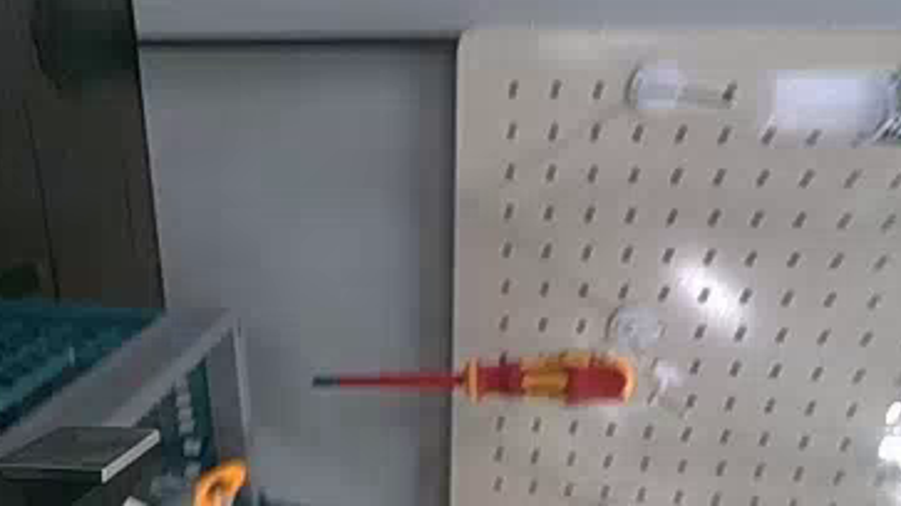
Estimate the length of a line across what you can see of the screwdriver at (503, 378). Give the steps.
Real size ≈ 19.8 cm
Edge pixels: (316, 378), (634, 378)
Apparent size = 634 - 316 = 318 px
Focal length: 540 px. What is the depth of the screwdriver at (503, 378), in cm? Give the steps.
Distance from the camera = focal length · real size / apparent size = 540 · 19.8 / 318 = 33.6 cm
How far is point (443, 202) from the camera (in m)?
0.428
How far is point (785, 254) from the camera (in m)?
0.379
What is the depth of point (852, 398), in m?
0.397
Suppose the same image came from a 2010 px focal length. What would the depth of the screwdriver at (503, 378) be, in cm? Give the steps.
Distance from the camera = focal length · real size / apparent size = 2010 · 19.8 / 318 = 125.2 cm
